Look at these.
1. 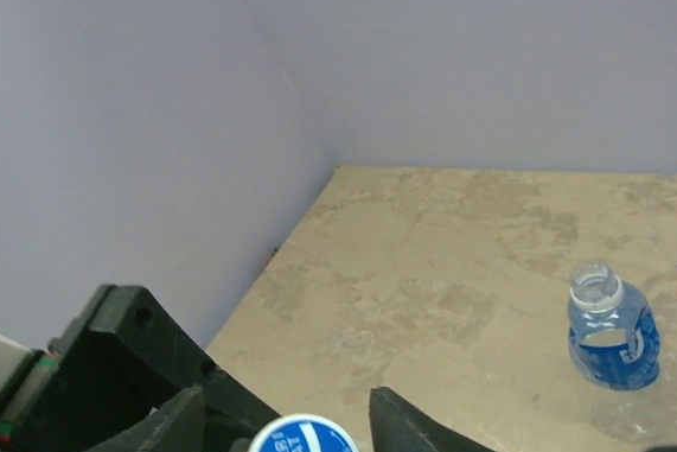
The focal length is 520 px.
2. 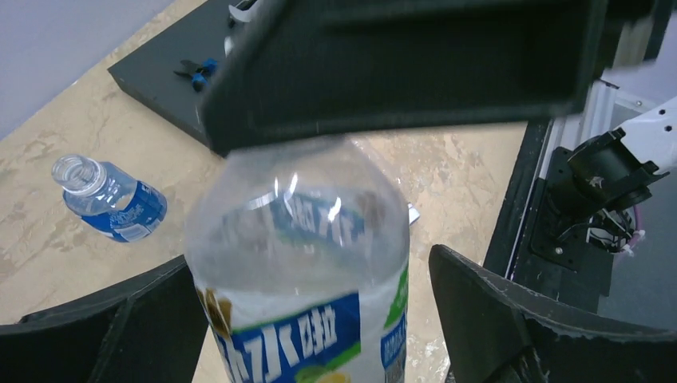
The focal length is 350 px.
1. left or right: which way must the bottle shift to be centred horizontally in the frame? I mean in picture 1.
left
